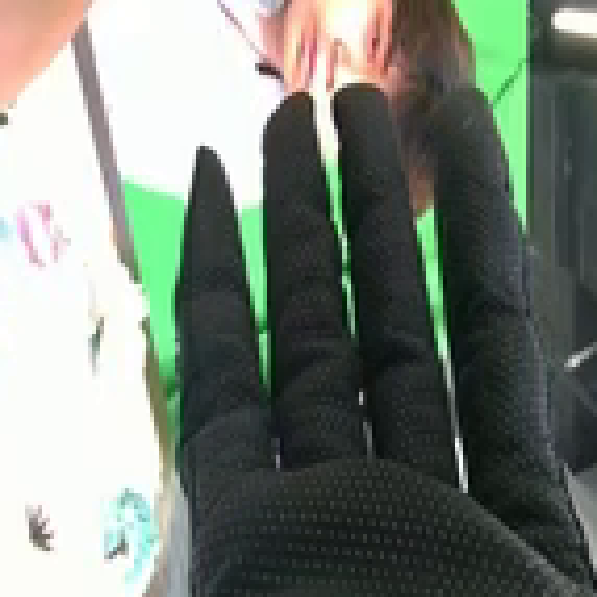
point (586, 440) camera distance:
8.7 ft
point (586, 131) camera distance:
6.1 ft
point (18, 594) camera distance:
0.8 ft
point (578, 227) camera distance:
6.4 ft
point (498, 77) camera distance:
4.2 ft
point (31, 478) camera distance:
0.9 ft
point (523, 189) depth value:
4.6 ft
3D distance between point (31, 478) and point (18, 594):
0.1 ft
